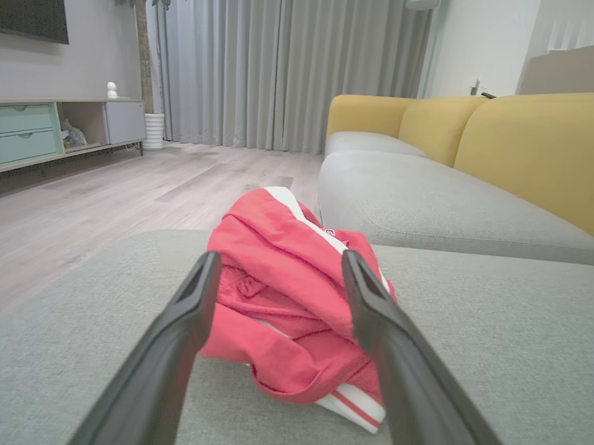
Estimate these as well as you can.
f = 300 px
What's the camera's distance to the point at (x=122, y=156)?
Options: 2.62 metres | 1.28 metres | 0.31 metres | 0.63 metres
2.62 metres
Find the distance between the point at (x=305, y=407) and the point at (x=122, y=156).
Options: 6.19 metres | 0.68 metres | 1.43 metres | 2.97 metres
2.97 metres
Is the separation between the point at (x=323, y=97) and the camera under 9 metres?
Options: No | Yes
Yes
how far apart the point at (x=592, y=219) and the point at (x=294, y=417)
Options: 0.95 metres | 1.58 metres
0.95 metres
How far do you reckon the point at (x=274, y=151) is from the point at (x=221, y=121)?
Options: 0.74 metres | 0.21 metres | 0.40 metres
0.74 metres
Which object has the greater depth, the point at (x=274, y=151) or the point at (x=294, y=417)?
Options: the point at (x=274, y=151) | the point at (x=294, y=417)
the point at (x=274, y=151)
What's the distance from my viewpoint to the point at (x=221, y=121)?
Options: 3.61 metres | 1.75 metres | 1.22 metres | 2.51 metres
3.61 metres
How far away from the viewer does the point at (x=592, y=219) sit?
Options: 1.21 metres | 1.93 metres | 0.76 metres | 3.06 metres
0.76 metres
